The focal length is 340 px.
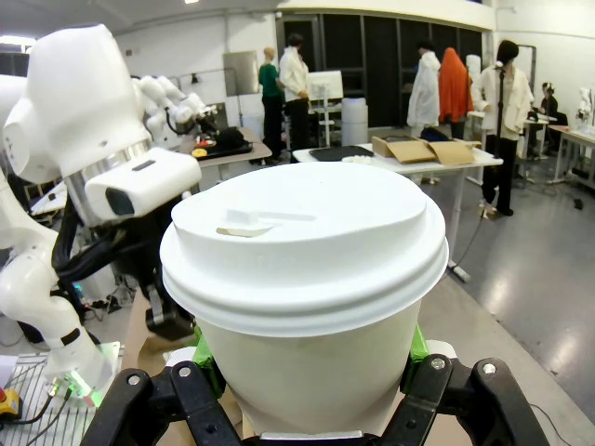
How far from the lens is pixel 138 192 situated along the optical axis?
0.22 m

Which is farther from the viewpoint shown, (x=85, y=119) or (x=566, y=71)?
(x=566, y=71)

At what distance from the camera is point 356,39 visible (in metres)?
5.70

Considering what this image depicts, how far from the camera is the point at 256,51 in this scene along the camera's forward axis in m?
5.49

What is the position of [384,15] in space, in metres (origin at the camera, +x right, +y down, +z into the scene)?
(1.687, -4.184, 5.487)

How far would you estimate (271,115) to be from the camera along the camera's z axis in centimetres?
451.8

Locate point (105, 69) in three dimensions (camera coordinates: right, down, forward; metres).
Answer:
(-0.155, -0.131, 0.220)

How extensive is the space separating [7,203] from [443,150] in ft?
6.06

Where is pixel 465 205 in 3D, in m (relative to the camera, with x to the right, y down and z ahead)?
(1.770, -0.267, 3.270)

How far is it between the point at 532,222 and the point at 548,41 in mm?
3824

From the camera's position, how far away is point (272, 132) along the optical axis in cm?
465.0

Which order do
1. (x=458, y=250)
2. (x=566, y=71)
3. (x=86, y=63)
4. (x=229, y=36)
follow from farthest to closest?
(x=229, y=36) → (x=566, y=71) → (x=458, y=250) → (x=86, y=63)

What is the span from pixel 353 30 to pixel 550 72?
3.73m

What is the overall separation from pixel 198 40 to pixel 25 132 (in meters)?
6.14

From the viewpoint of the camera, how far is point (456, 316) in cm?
185.1

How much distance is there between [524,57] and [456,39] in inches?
69.76

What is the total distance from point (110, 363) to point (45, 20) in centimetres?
480.4

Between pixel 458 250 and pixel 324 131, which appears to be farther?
pixel 324 131

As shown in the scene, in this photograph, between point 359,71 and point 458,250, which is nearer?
point 458,250

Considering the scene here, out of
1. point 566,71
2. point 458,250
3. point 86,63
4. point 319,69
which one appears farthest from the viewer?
point 319,69

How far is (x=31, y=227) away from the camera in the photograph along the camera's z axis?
0.57 metres

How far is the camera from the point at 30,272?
54.4cm

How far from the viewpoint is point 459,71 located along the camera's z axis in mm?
3432
